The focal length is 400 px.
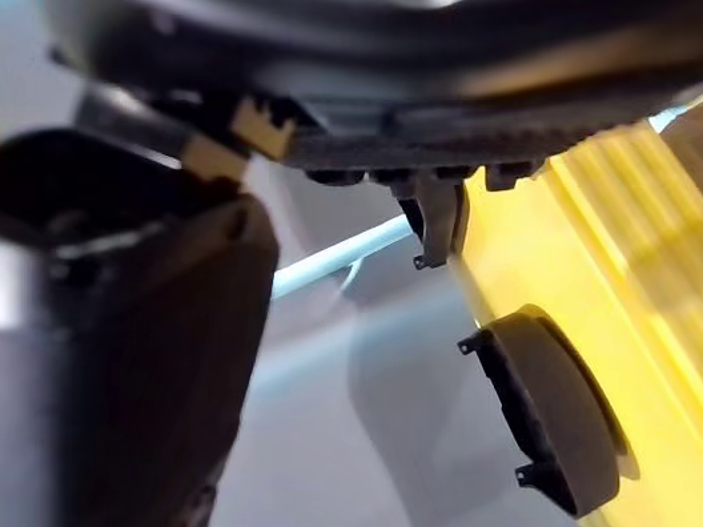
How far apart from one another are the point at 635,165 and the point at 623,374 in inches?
4.22

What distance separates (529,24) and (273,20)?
27mm

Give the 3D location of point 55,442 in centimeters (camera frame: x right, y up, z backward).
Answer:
(-3.0, -1.8, -4.3)

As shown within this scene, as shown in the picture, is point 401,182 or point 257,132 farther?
point 401,182

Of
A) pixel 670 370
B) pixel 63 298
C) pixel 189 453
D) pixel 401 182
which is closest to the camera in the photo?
pixel 63 298

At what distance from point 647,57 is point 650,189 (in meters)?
0.131

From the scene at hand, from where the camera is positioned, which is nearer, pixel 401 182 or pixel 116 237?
pixel 116 237

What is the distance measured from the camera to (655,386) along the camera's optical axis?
164mm

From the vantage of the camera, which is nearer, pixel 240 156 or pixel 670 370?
pixel 240 156

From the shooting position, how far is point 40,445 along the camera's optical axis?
43 millimetres

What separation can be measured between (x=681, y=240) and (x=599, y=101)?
130mm

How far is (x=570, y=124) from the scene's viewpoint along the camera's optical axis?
5.6 cm

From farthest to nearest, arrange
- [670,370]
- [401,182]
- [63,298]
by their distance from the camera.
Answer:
1. [670,370]
2. [401,182]
3. [63,298]

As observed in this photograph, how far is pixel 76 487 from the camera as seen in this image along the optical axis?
1.84 inches

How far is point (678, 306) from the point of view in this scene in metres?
0.140

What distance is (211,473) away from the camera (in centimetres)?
6.8

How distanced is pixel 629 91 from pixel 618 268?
12.9 centimetres

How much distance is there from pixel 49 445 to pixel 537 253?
0.800 ft

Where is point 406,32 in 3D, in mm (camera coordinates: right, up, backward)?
(6, 25, -43)

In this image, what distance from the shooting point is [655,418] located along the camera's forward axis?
0.570 feet

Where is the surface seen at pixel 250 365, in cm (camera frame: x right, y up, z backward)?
(-1.6, -1.6, -6.7)

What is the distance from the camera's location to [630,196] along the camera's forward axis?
0.150 m

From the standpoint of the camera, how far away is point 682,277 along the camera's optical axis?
0.141 metres
